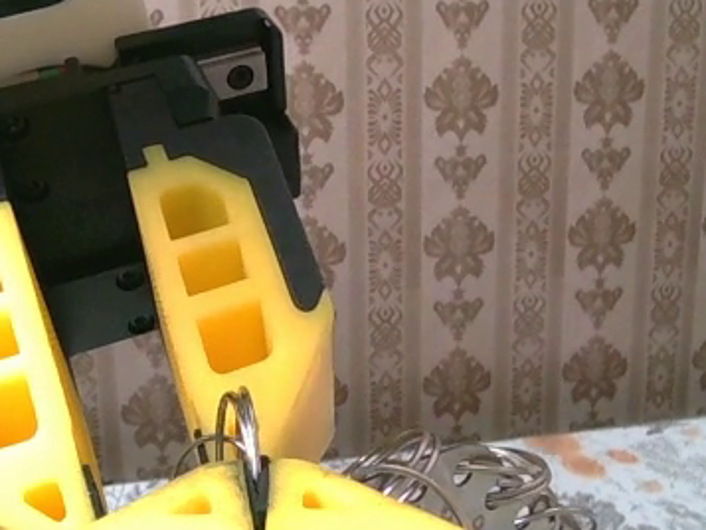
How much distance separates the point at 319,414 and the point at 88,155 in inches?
2.74

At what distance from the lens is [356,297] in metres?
0.720

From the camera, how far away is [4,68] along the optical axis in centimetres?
15.4

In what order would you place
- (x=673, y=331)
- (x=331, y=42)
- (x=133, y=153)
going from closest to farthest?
(x=133, y=153) < (x=331, y=42) < (x=673, y=331)

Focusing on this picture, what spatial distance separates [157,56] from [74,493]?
0.309ft

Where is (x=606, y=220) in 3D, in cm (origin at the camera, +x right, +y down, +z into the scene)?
(23.7, -4.3, 76.7)

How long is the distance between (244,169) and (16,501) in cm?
6.6

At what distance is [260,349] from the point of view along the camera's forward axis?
127 millimetres

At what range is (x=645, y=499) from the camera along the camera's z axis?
616mm

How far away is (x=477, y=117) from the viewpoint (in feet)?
2.321

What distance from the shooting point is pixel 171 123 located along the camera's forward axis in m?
0.140

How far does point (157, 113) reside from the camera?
0.463 feet

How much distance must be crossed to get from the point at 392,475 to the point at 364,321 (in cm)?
15.0

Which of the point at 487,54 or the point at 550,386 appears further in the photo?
the point at 550,386

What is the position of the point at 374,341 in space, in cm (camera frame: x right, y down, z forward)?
(1.8, 7.0, 73.6)

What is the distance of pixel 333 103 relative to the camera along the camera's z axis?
669 mm

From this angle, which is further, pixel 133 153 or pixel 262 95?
pixel 262 95

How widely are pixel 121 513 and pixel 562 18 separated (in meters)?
0.706

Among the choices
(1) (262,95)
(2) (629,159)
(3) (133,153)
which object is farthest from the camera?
(2) (629,159)

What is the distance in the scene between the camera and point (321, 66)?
2.159 ft

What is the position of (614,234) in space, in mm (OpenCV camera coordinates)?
(246, -31, 773)

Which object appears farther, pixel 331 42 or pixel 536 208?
pixel 536 208

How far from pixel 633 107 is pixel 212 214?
68.5 centimetres
